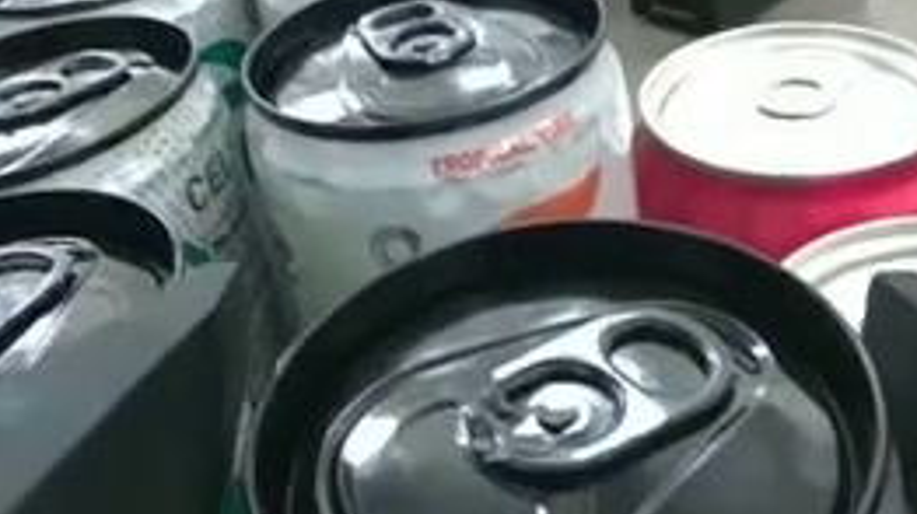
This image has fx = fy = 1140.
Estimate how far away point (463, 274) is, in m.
0.111
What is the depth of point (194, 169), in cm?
16.1
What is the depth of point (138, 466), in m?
0.078
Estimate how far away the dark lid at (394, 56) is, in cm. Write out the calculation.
Physical span ≈ 5.3 cm
Edge pixels: (246, 83), (604, 18)
Span in the image = √((604 − 246)² + (83 − 18)²) = 364 px
Depth = focal length × physical span ÷ span in the image = 1140 × 5.3 ÷ 364 = 16.6 cm
